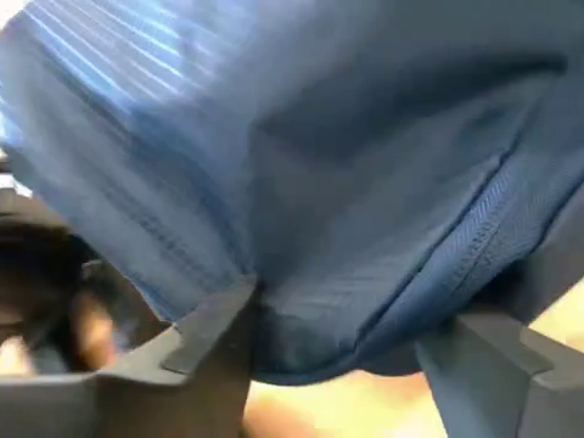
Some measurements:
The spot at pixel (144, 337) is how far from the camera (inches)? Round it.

7

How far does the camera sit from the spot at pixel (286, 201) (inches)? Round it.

4

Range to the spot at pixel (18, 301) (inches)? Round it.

7

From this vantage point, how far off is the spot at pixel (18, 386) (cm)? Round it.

3

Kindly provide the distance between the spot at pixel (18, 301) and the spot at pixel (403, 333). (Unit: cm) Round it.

17

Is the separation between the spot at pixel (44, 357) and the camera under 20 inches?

Yes.

